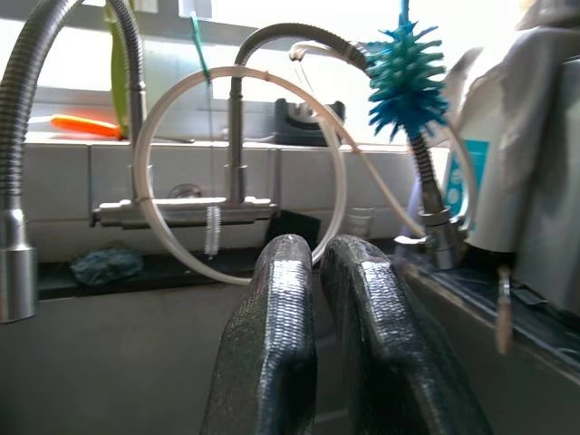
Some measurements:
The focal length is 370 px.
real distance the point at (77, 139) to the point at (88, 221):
10.6 cm
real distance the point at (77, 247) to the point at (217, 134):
19.1 cm
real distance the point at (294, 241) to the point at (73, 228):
34.6 cm
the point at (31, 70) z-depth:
19.1 cm
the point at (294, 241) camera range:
9.8 cm
